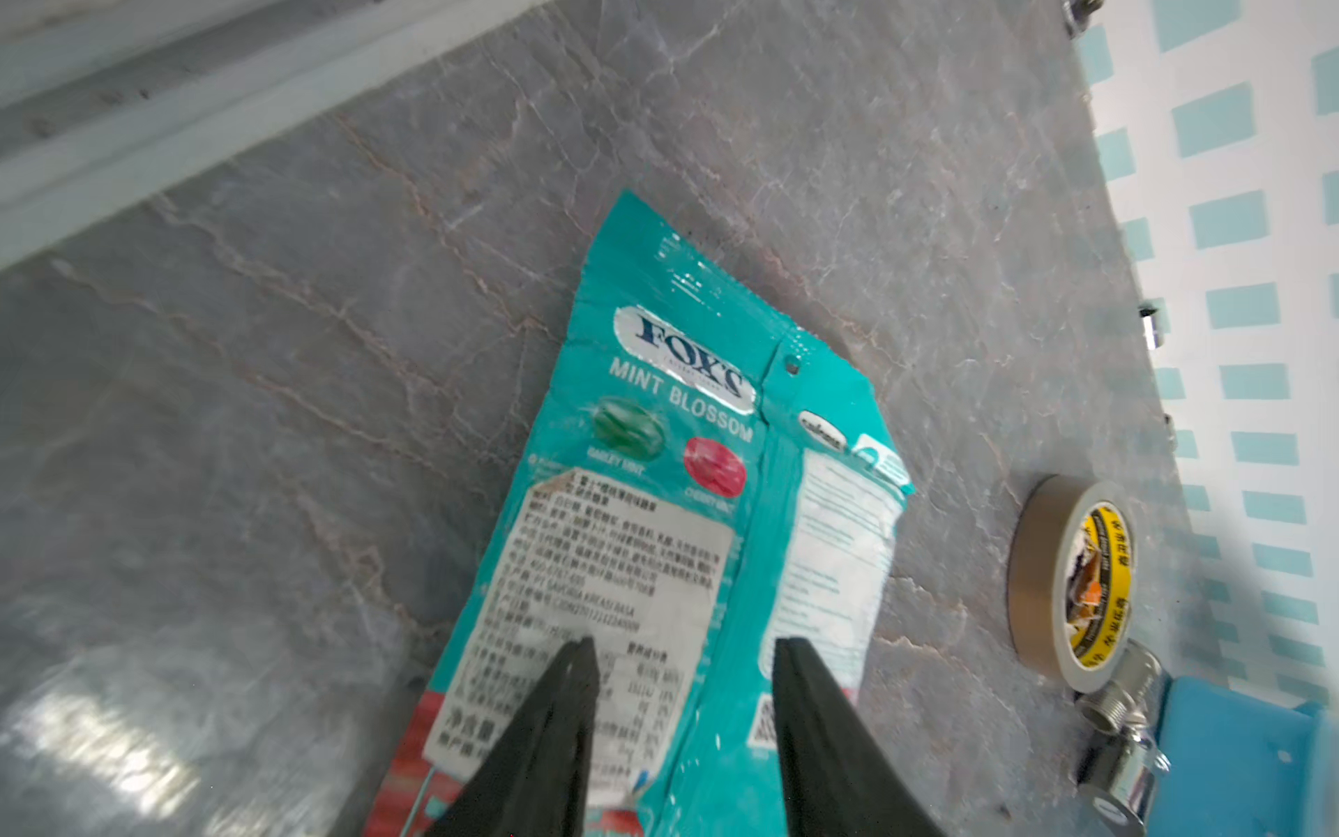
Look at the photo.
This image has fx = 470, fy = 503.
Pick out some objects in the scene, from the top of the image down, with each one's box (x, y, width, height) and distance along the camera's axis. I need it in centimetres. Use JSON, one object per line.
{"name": "teal candy bag", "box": [374, 194, 540, 641], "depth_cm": 11.2}
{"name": "brown tape roll", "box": [1008, 476, 127, 217], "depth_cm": 24.5}
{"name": "metal cylindrical part", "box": [1077, 640, 90, 96], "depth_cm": 26.7}
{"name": "metal cylindrical part", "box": [1079, 730, 90, 107], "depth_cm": 26.7}

